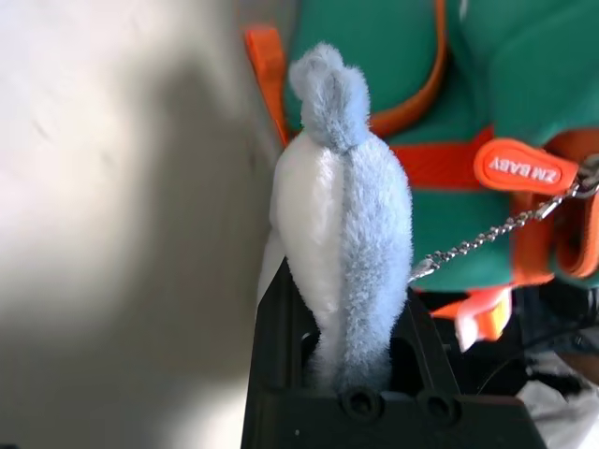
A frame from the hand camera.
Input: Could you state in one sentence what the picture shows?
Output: The picture shows a blue-grey and white plush item held in a black gripper, beside a green fabric item with orange trim.
Input: I want to know how far the point at 371,373 is from the camera. In mm, please. Return JSON.
Output: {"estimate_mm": 84}
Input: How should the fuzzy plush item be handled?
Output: Grip it gently, without pulling the chain.
Input: Distance from camera to the grey plush tag at 351,243: does it exceed 200 millimeters? Return JSON.
Output: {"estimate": false}
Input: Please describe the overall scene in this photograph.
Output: A black gripper holds a soft plush item that is white on one side and greyish blue on the other. Behind it is a green fabric item with orange straps and trim, to which a metal chain is attached. A pale, blurred surface with a shadow occupies the left side.
Input: camera to the point at 335,222 distance pls
In mm, please. Return JSON.
Output: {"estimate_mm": 78}
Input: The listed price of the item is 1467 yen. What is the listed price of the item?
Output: 1467 yen
Input: Work out how far the point at 326,354 is from the camera's viewpoint. In mm, please. Return JSON.
Output: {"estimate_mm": 85}
